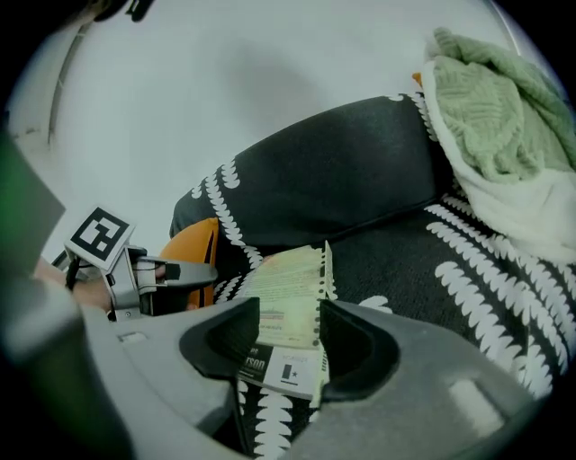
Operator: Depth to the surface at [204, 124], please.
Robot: Roughly 29.8 centimetres from the viewpoint.
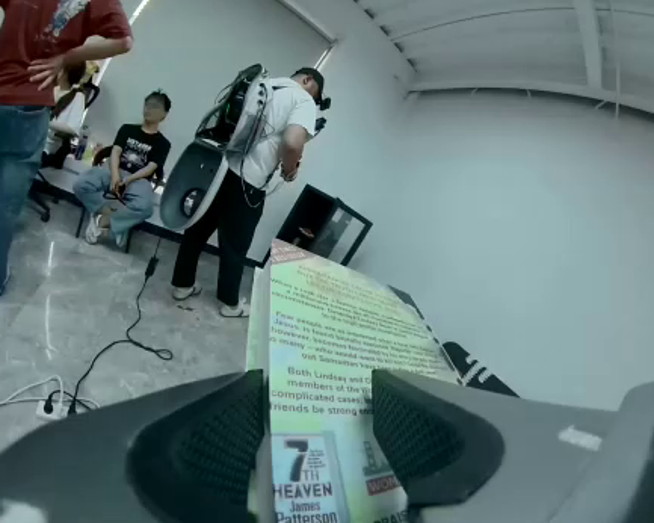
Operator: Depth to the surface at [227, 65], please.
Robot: Roughly 156.4 centimetres from the viewpoint.
